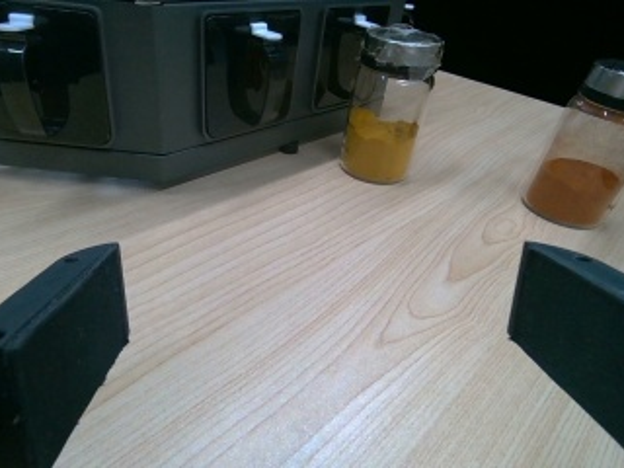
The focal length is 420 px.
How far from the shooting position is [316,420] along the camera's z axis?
0.572 ft

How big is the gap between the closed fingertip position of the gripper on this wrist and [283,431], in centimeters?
9.0

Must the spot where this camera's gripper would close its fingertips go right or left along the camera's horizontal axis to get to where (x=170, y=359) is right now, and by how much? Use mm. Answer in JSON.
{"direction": "left", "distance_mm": 63}

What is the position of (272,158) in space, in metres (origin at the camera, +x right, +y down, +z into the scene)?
(-0.036, -0.066, 0.372)

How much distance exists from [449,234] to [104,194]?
0.246 metres

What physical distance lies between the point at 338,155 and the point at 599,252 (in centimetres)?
21.1

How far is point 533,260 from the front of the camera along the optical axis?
0.096 meters

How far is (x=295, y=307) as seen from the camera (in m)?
0.227

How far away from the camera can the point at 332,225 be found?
0.297 meters

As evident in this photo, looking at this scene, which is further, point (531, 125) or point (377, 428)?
point (531, 125)

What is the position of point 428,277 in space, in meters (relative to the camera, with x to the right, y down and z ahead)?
(0.069, 0.027, 0.264)

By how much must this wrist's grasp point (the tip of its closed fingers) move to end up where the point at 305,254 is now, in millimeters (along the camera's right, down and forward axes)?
(-3, 5, 152)

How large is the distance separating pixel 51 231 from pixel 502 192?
1.134ft

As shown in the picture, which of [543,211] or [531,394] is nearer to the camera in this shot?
[531,394]

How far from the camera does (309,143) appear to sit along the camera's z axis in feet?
1.339

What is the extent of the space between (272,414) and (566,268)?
0.128 metres

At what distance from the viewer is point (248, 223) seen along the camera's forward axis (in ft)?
0.935

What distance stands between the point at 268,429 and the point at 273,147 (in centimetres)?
25.0

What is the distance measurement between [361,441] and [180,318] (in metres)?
0.102

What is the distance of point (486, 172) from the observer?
40.4cm

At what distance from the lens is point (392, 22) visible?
38.3 centimetres

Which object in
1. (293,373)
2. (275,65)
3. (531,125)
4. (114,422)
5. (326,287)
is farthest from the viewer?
(531,125)

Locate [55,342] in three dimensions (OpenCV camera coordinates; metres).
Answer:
(-0.041, 0.017, 0.064)

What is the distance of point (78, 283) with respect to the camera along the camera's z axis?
0.237 feet

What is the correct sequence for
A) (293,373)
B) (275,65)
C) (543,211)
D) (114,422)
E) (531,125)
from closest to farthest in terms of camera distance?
1. (114,422)
2. (293,373)
3. (275,65)
4. (543,211)
5. (531,125)

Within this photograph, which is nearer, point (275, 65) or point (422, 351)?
point (422, 351)

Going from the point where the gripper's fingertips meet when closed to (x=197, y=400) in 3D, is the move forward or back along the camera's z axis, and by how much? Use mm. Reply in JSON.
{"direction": "forward", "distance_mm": 59}
